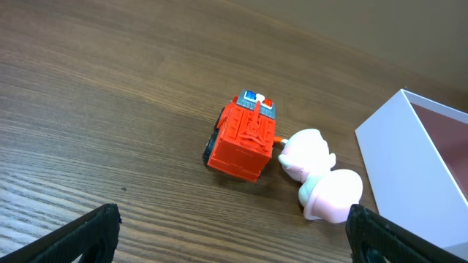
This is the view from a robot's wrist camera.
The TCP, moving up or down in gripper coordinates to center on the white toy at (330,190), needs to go 2.9 inches down.
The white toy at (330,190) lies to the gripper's right.
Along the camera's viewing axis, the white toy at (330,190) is 8.7 inches out.
